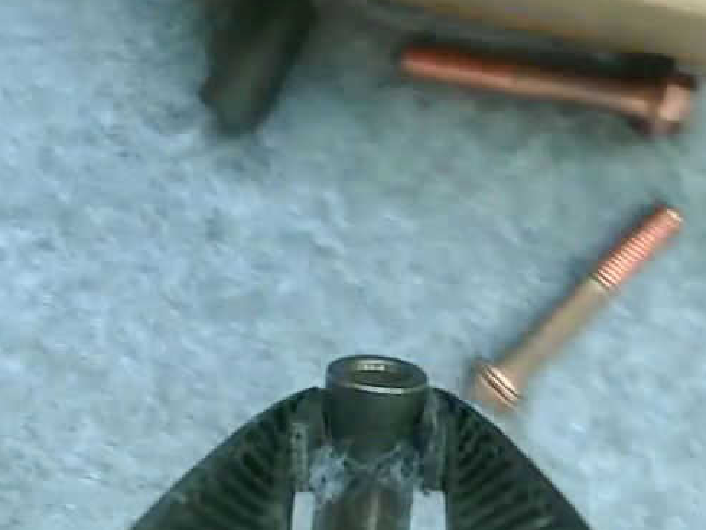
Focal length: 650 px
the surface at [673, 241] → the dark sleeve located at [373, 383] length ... 11 cm
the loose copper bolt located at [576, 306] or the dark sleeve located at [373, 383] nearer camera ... the dark sleeve
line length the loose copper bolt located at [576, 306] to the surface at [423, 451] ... 8 cm
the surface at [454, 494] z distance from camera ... 10 cm
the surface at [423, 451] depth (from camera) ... 11 cm
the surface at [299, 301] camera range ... 20 cm
